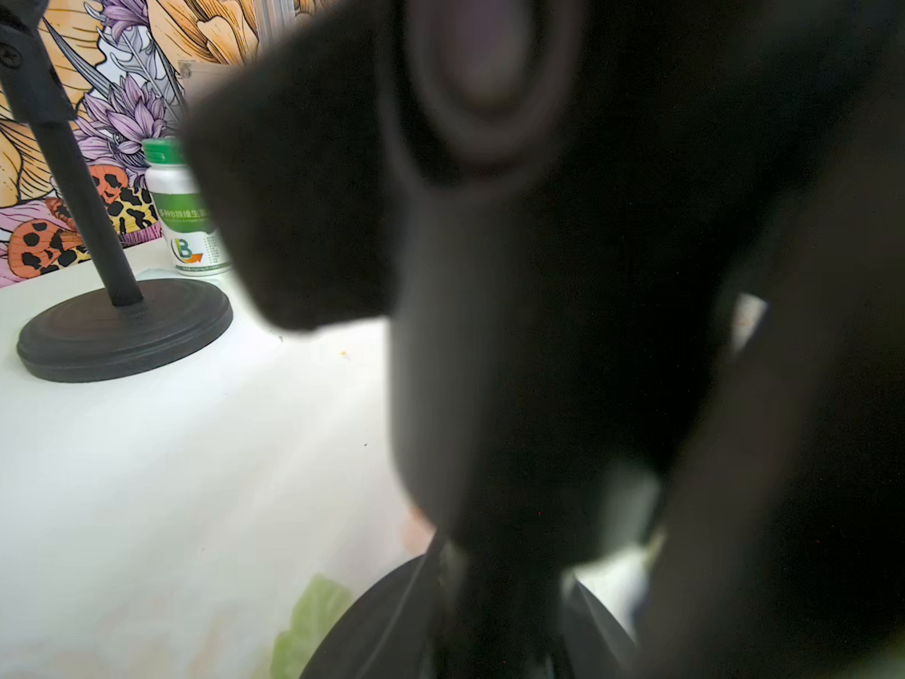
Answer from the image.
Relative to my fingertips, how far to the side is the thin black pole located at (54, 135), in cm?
Taken left-right from the claw, the thin black pole located at (54, 135) is located 25.1 cm left.
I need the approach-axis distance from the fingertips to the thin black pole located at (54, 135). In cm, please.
To be level with the thin black pole located at (54, 135), the gripper must still advance 17.6 cm.
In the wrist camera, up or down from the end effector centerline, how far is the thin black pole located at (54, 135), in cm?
The up/down offset of the thin black pole located at (54, 135) from the tool axis, in the gripper's own frame, is 8.2 cm up.
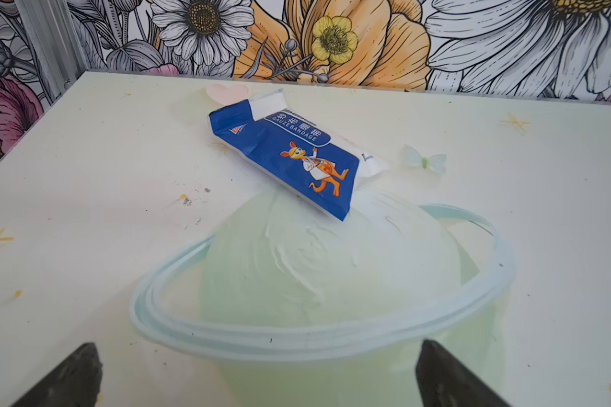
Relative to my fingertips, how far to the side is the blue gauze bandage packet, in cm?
Taken left-right from the claw, the blue gauze bandage packet is located 4.0 cm right.
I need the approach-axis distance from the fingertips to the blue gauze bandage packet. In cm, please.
To be level with the blue gauze bandage packet, the gripper must still advance 17.8 cm.
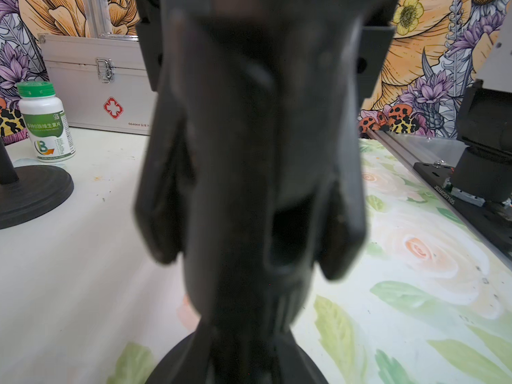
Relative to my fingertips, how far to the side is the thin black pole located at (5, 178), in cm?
Taken left-right from the claw, the thin black pole located at (5, 178) is located 28.3 cm left.
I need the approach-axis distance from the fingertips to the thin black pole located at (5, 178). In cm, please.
To be level with the thin black pole located at (5, 178), the gripper must still advance 17.7 cm.
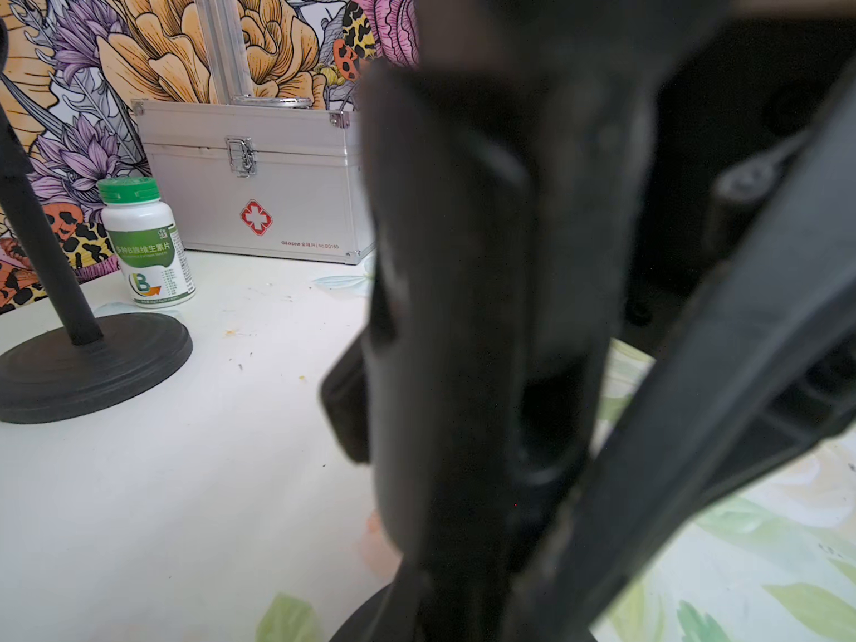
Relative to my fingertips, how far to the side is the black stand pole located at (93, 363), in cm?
Taken left-right from the claw, the black stand pole located at (93, 363) is located 26.7 cm left.
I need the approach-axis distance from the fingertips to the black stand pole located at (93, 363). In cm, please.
To be level with the black stand pole located at (93, 363), the gripper must still advance 16.0 cm.
